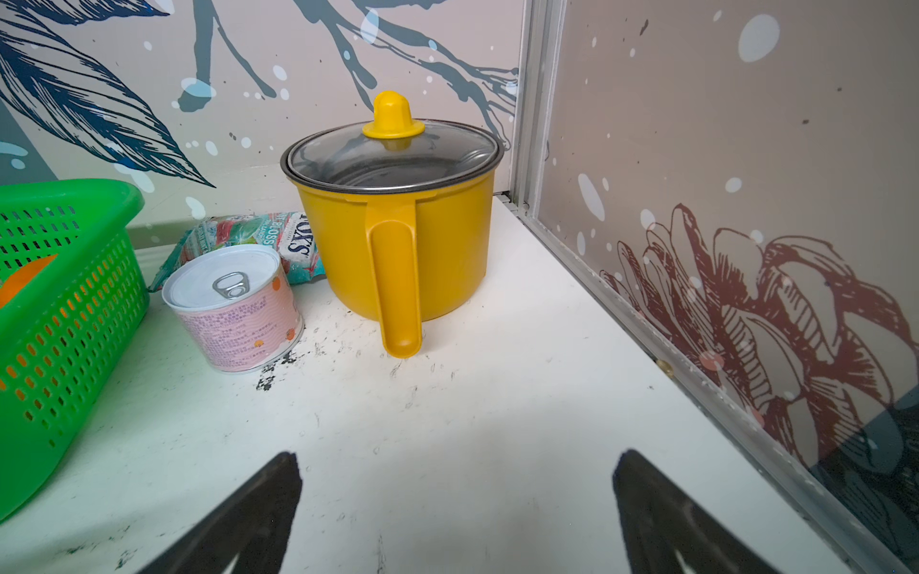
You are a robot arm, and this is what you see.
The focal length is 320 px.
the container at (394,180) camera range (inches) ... 8.1
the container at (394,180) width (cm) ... 15.2
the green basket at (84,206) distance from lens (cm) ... 26.4
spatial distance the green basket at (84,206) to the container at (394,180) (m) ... 0.274
